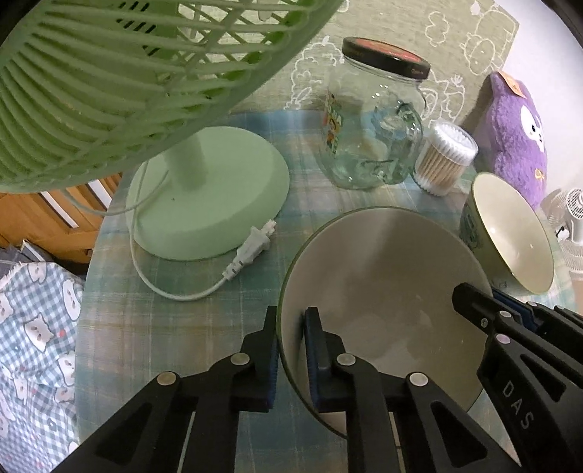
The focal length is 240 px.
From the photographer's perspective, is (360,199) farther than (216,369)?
Yes

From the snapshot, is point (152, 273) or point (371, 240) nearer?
point (371, 240)

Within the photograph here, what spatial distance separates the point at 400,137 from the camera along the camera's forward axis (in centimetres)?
16.0

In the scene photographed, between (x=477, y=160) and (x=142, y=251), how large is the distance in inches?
18.80

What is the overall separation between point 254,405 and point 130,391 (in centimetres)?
14.2

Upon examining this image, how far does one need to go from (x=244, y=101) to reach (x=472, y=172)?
342 millimetres

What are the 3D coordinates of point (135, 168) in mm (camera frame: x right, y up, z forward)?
(-194, 87, 242)

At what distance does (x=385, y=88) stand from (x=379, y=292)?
5.60 inches

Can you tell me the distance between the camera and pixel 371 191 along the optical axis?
0.23 metres

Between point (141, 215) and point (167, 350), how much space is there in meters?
0.12

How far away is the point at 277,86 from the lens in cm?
25.7

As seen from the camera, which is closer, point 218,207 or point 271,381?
point 271,381

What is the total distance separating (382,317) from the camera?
141 millimetres

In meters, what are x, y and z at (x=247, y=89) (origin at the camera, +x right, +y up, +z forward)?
(-0.018, 0.062, 0.084)

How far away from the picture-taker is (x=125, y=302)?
159 mm

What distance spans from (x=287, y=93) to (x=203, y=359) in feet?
0.99

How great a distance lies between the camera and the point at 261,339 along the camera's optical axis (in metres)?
0.09

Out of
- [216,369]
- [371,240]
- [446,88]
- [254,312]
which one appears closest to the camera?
[216,369]

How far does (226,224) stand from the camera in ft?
0.60

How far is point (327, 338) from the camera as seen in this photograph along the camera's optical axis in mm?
88

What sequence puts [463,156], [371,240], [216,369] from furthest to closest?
[463,156], [371,240], [216,369]

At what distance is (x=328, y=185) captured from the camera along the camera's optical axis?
23.4 cm

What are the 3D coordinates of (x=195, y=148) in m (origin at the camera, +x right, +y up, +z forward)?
(-0.080, 0.075, 0.180)
